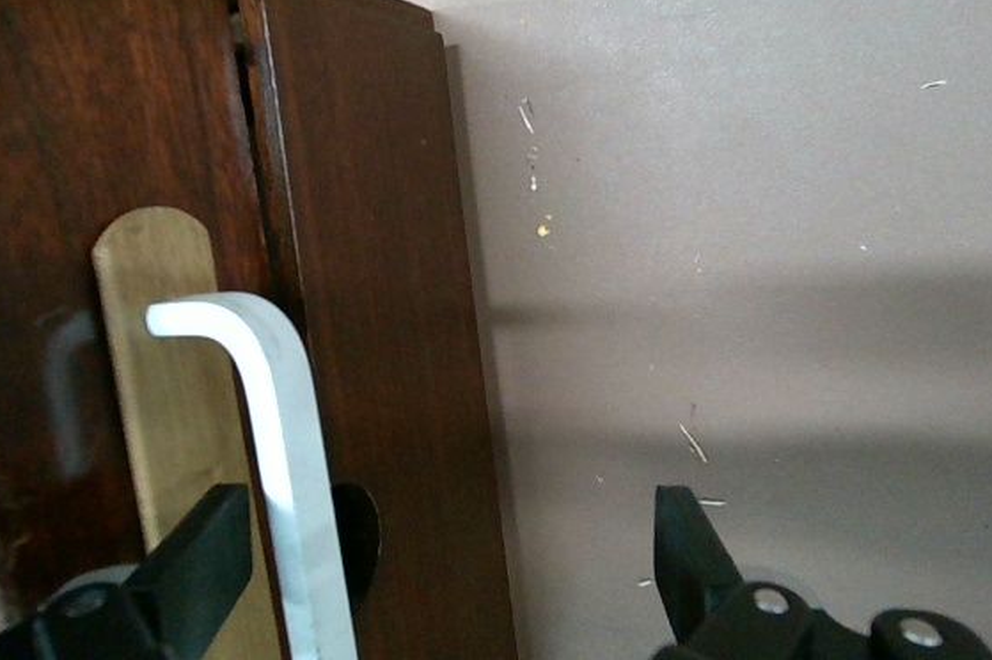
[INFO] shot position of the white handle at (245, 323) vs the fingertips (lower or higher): higher
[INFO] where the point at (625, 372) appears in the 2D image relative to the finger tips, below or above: above
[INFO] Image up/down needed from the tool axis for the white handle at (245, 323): up
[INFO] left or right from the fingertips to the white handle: left
